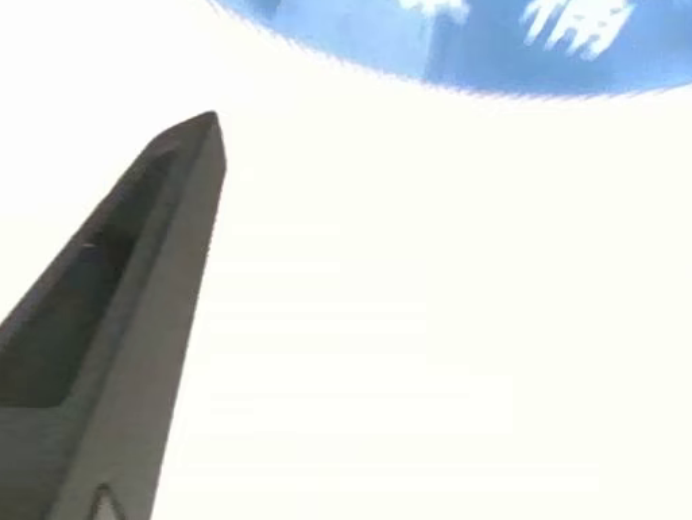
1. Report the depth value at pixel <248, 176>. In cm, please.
Depth: 18.6 cm.
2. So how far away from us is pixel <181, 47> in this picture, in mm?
Roughly 161 mm from the viewpoint.
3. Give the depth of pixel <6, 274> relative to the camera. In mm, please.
Roughly 234 mm.
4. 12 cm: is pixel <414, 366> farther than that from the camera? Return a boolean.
True
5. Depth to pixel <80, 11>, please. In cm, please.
15.8 cm from the camera.
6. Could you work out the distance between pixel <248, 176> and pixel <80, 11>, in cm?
That's roughly 4.7 cm.
